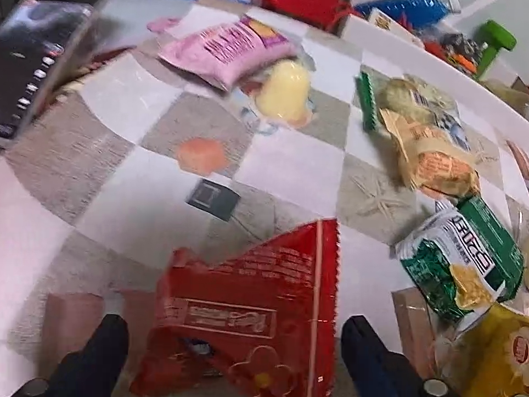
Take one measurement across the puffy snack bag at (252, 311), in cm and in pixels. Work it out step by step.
Real size ~ 5.8 cm
Opposite edges: (157, 288), (334, 331)
Size in the image = sqrt((334 - 157)**2 + (331 - 288)**2) = 182 px
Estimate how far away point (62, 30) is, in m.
0.185
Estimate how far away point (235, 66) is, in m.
0.212
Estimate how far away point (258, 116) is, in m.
0.224
